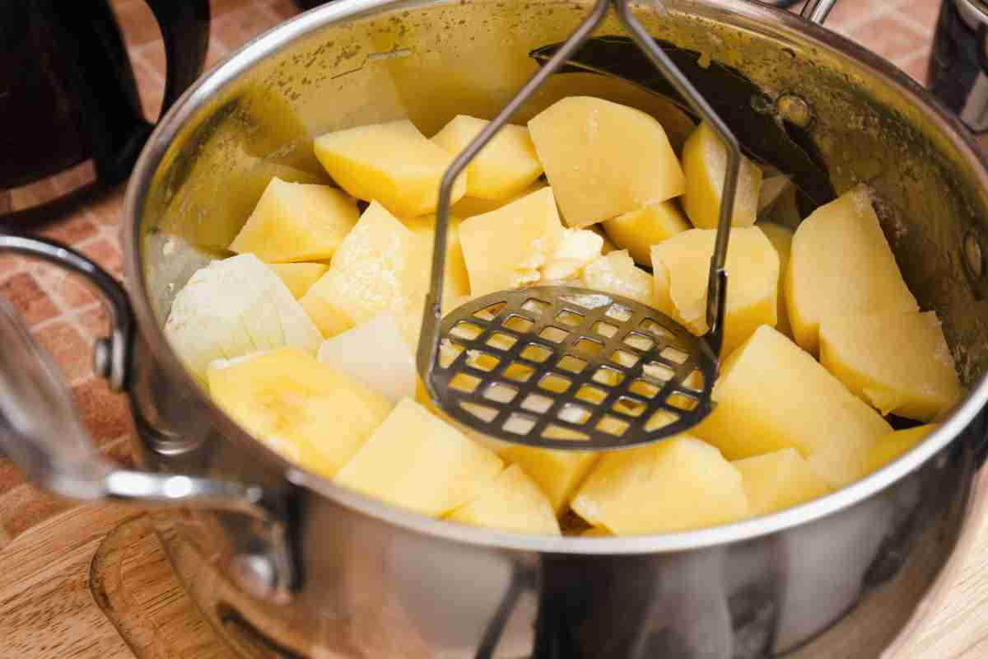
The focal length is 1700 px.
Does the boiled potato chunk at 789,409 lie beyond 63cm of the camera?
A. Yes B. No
B
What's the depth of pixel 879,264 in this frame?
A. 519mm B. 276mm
A
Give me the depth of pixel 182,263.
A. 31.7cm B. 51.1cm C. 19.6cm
B
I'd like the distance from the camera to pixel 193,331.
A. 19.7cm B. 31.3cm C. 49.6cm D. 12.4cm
C
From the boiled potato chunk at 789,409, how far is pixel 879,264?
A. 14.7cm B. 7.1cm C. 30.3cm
B
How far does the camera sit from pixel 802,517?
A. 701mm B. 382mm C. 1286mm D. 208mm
B
